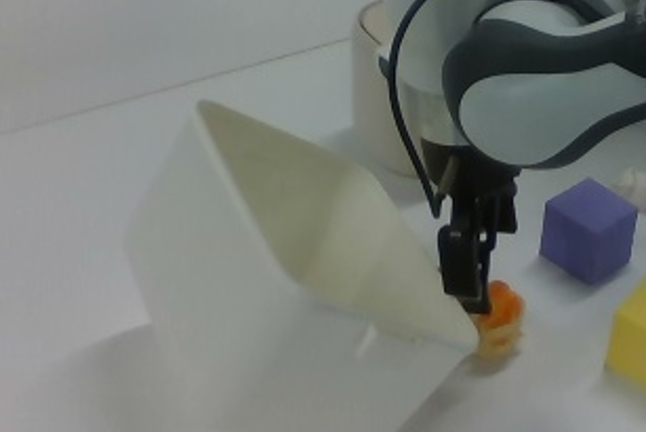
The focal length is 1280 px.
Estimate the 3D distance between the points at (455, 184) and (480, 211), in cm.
3.1
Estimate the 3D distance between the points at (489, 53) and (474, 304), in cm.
30.5
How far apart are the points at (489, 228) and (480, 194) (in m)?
0.041
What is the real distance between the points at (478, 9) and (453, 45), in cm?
3.0
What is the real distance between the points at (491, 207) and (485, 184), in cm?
4.0
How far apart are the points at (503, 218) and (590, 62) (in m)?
0.366
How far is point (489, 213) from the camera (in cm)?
96.8
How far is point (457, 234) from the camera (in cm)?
93.1
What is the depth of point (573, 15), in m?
0.764
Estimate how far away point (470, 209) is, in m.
0.947
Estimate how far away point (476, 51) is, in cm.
74.7
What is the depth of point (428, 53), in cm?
85.6
